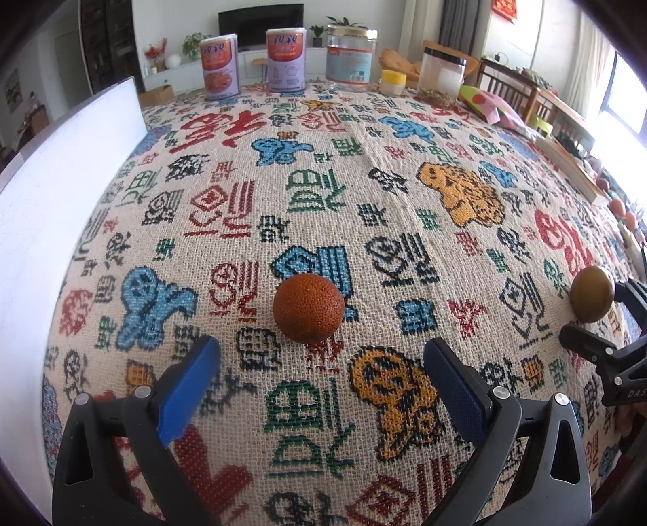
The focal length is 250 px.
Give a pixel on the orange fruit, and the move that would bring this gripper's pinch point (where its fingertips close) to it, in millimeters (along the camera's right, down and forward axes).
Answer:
(308, 308), offset (-4, -19, -31)

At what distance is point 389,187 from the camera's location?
188 millimetres

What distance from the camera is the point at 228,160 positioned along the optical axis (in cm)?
20.7

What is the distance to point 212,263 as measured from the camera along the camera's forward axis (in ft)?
0.461

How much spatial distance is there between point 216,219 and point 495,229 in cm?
22.0

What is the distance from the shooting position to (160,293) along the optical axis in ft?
0.416

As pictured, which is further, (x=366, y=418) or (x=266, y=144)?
(x=266, y=144)

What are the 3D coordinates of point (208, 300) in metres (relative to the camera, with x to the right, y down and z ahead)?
(-0.061, 0.018, 0.127)

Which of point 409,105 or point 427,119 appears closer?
point 427,119

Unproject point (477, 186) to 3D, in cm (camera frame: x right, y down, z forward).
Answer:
(15.9, -8.2, 20.7)

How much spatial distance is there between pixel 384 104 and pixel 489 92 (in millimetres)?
297

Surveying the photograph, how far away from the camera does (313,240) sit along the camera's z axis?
154mm

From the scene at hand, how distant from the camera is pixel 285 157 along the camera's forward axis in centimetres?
21.0

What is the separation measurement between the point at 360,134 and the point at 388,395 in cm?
24.7

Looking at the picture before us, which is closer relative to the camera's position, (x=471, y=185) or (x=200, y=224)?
(x=200, y=224)

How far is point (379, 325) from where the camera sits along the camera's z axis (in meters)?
0.123

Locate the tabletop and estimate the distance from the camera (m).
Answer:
(364, 182), 0.190 m

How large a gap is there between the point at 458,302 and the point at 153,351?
0.574 ft

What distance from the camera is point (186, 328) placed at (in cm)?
11.6
